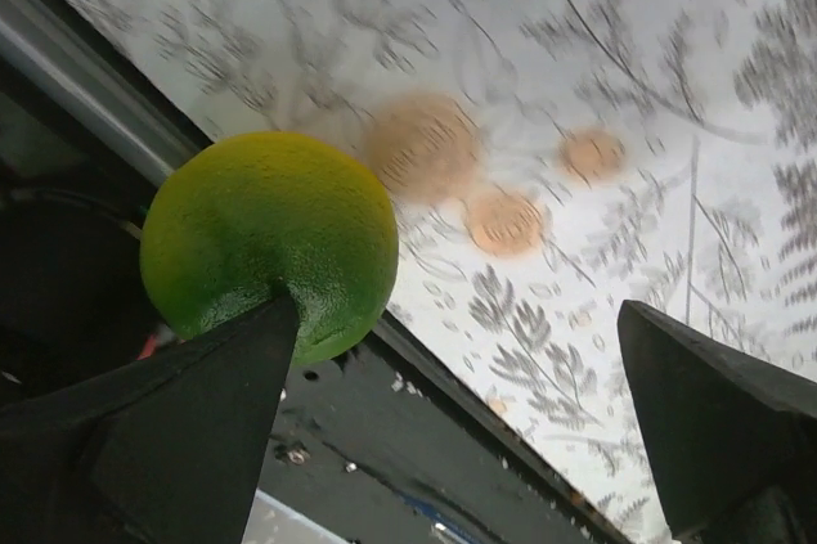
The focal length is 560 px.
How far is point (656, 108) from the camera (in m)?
0.174
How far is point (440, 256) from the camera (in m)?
0.209
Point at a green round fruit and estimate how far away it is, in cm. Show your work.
Location: (268, 243)
Opposite edges: (139, 238), (398, 255)
Apparent span = √((398 − 139)² + (255 − 238)²) = 260 px
Physical span ≈ 7.0 cm
Distance from the camera = focal length × physical span ÷ apparent span = 560 × 7.0 ÷ 260 = 15.1 cm
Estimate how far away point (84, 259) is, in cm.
16.2
